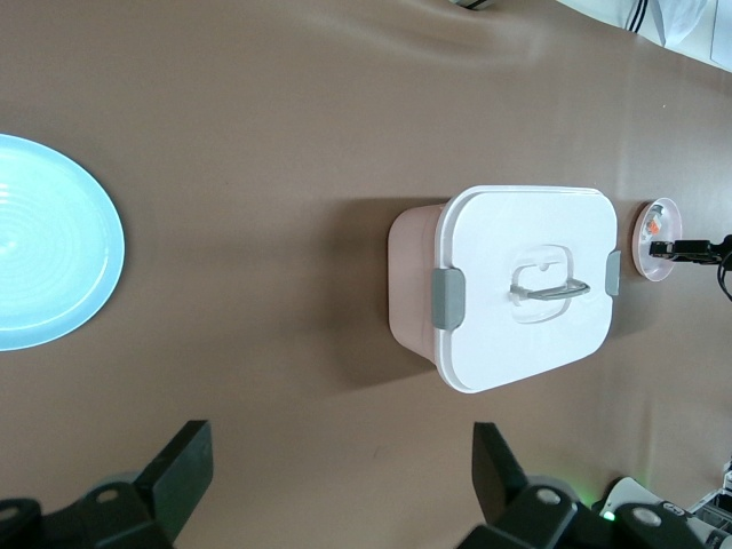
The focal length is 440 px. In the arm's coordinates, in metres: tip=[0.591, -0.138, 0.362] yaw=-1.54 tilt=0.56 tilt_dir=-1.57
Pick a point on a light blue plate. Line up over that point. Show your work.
Light blue plate: pixel (62, 239)
Where the gripper would land: (180, 310)
Offset right in the picture ≈ -0.099 m
Offset up in the picture ≈ 0.078 m
Picture right, in the arm's axes = (cos(yaw), sin(yaw)) = (cos(-1.54), sin(-1.54)) = (0.031, -1.000)
Picture up, in the arm's axes = (-sin(yaw), cos(yaw)) = (1.000, 0.031)
Move = offset right × picture right + offset up × picture up = -0.099 × (0.031, -1.000) + 0.078 × (1.000, 0.031) = (0.075, 0.101) m
New position = tip + move = (0.591, -0.138) + (0.075, 0.101) = (0.666, -0.037) m
Distance to move = √(0.075² + 0.101²) = 0.126 m
Already lined up (within 0.02 m)? 0.126 ≥ 0.02, so no
